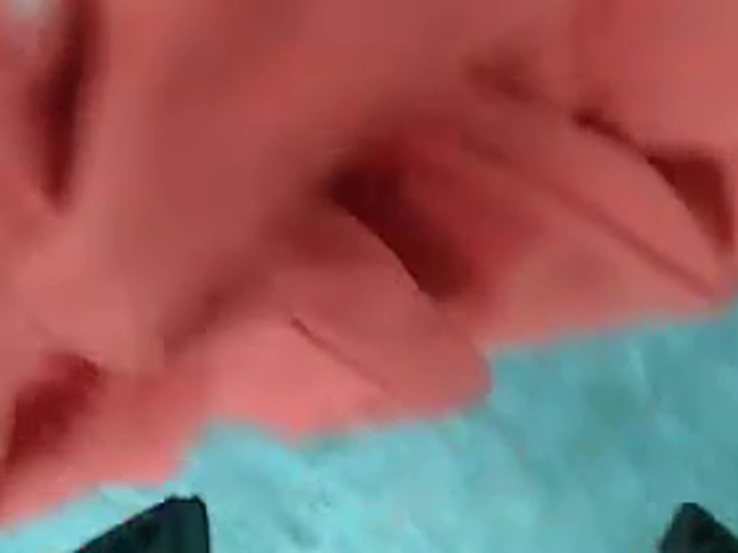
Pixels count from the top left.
distance camera to the point at <699, 342>:
0.228m
the point at <543, 472> camera distance:
0.235m
the point at <498, 406> distance from lens:
0.232m
camera-to-point at <498, 416> distance:
0.232m
